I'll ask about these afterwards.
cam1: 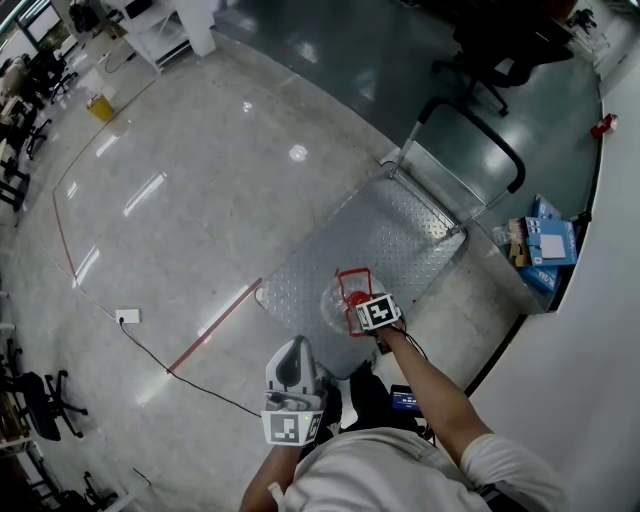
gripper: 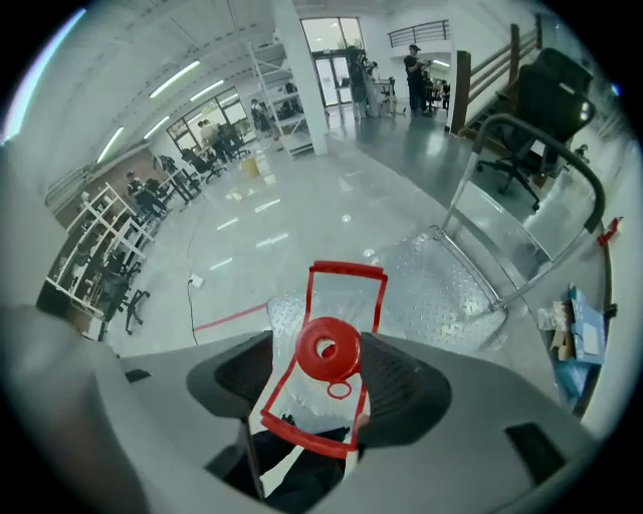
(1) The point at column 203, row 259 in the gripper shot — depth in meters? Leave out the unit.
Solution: 1.38
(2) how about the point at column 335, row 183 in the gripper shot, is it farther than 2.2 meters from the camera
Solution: no
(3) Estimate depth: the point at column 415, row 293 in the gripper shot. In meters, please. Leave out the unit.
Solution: 0.60
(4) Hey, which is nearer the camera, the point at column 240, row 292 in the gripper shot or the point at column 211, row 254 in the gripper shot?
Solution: point at column 240, row 292 in the gripper shot
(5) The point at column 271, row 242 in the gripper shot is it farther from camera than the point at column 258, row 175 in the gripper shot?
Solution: no
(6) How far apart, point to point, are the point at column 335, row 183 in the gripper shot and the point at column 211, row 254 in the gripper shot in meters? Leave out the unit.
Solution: 1.53
